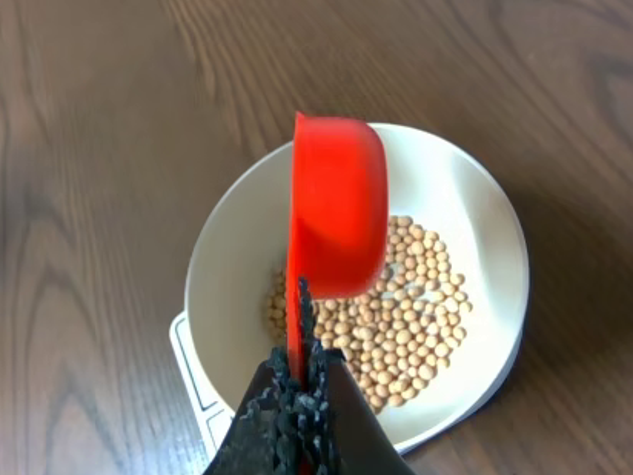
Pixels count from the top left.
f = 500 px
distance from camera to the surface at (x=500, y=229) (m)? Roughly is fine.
approx. 0.23 m
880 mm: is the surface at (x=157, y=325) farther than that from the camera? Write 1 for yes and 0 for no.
0
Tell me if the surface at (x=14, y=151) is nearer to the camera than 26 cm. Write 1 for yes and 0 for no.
0
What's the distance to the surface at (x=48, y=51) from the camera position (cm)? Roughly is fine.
approx. 61 cm
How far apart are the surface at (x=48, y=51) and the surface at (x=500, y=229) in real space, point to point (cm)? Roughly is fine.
approx. 62 cm
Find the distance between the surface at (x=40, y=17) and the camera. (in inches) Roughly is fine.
approx. 26 in
